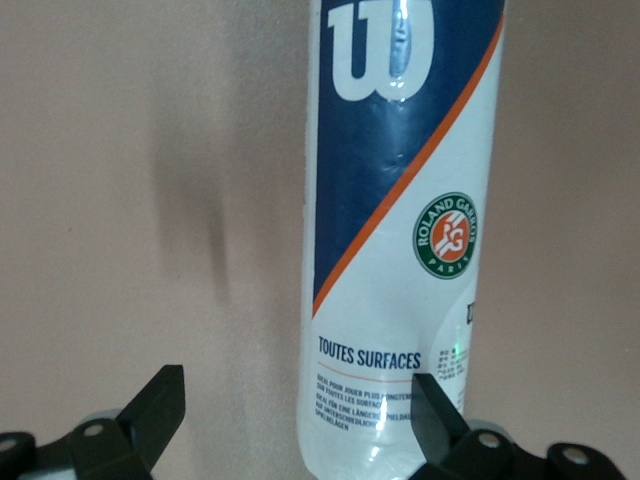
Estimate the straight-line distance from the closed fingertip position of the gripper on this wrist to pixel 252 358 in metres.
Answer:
0.056

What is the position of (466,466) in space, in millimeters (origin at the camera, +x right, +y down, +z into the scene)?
(34, 53, 92)

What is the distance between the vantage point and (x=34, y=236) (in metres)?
0.194

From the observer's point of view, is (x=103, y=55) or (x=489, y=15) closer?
(x=489, y=15)

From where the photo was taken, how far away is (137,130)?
188 millimetres

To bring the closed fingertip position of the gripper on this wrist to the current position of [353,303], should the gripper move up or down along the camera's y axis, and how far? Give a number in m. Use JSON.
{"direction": "up", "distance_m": 0.041}

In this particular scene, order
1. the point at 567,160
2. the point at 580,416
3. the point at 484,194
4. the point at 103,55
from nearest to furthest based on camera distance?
the point at 484,194 < the point at 103,55 < the point at 567,160 < the point at 580,416

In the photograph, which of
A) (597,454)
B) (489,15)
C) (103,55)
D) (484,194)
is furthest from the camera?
(103,55)

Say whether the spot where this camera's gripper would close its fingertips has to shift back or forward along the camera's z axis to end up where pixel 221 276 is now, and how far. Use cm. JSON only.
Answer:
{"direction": "forward", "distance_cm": 3.9}

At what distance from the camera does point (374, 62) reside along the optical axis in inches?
4.79

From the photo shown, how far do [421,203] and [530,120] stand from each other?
113 mm

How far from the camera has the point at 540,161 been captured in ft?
0.664

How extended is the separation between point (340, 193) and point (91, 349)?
16.7cm

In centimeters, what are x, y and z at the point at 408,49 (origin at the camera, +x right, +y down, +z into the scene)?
(2.6, -6.0, 11.8)

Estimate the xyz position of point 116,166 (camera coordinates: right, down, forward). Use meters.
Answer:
(-0.102, -0.039, 0.191)

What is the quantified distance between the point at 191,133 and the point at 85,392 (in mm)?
152

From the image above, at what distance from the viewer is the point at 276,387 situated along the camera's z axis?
0.217 m

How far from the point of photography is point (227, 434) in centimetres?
22.0

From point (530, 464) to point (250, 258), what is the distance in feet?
0.482

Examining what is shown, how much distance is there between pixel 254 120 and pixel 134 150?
6.1 cm

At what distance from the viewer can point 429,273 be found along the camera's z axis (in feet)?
0.442

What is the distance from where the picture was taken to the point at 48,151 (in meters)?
0.188

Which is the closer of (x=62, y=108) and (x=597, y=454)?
(x=597, y=454)

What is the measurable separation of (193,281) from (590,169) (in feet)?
0.718

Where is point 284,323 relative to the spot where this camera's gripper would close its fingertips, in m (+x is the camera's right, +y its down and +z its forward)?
(-0.011, -0.019, 0.046)

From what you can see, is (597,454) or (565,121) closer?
(597,454)

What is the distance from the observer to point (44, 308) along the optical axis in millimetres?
201
